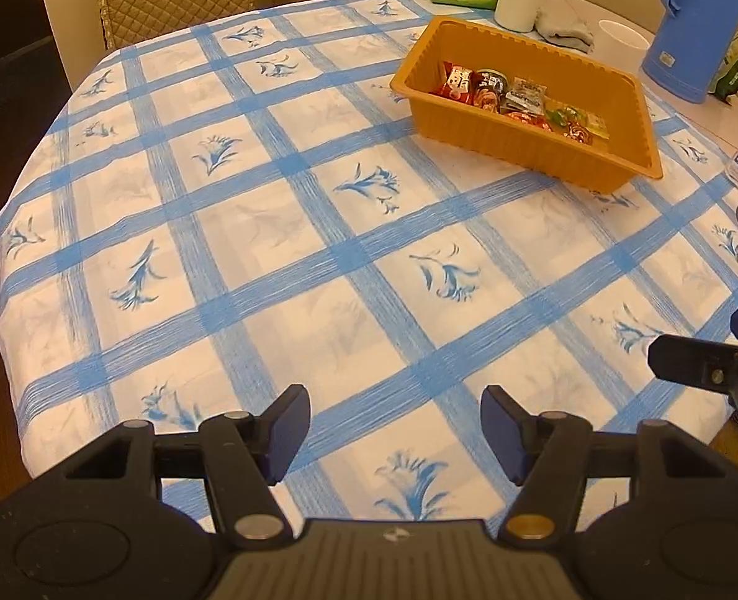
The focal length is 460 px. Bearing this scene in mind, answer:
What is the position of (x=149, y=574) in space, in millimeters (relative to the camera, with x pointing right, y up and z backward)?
(-30, -36, -48)

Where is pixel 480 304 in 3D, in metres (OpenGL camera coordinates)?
(0.086, -0.004, -0.353)

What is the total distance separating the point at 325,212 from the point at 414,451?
0.699 feet

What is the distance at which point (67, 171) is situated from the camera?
0.407 metres

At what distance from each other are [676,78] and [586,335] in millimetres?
562

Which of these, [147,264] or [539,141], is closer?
[147,264]

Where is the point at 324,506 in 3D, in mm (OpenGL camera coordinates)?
(-29, -129, -269)

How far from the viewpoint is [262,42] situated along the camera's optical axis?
55.5 centimetres

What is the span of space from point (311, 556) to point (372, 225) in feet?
1.137

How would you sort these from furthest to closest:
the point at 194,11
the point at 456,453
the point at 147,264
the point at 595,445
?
1. the point at 194,11
2. the point at 147,264
3. the point at 456,453
4. the point at 595,445

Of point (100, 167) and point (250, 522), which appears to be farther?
point (100, 167)

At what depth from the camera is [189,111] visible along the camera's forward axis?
1.521 feet

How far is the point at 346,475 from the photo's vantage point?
0.919 feet

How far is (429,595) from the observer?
49mm

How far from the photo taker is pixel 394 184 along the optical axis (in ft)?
1.361

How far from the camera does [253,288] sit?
349 millimetres

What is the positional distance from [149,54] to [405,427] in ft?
1.964

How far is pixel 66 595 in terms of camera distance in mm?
41

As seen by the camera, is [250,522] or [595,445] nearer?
[250,522]

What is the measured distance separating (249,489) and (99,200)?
1.374 feet

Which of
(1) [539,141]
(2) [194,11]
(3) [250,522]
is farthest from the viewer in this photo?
(2) [194,11]

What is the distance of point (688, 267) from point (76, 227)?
23.78 inches

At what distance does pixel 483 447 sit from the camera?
29.4 cm
